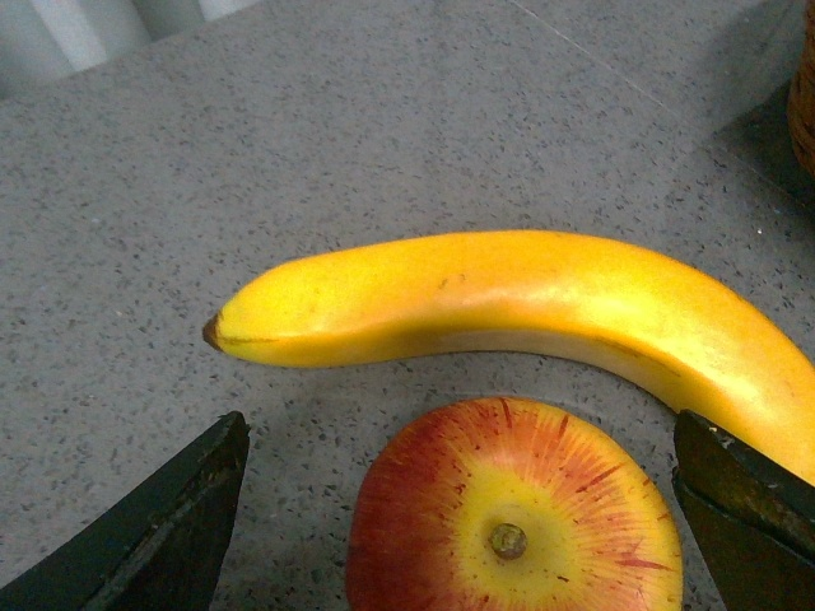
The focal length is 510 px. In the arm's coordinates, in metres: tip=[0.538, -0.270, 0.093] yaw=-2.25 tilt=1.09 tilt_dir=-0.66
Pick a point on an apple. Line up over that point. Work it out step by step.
Apple: pixel (516, 516)
Going straight down, the gripper lands at: (451, 424)
Error right in the picture ≈ 0.012 m
Error up in the picture ≈ -0.018 m
Picture right, in the arm's axes = (cos(yaw), sin(yaw)) = (cos(-2.25), sin(-2.25)) = (-0.628, -0.778)
Picture up, in the arm's axes = (-sin(yaw), cos(yaw)) = (0.778, -0.628)
Move = error right × picture right + error up × picture up = 0.012 × (-0.628, -0.778) + (-0.018) × (0.778, -0.628) = (-0.022, 0.002) m
Target = tip + move = (0.538, -0.270) + (-0.022, 0.002) = (0.516, -0.268) m
Distance to move = √((-0.022)² + 0.002²) = 0.022 m
Lined up before moving (within 0.02 m)? 0.022 ≥ 0.02, so no
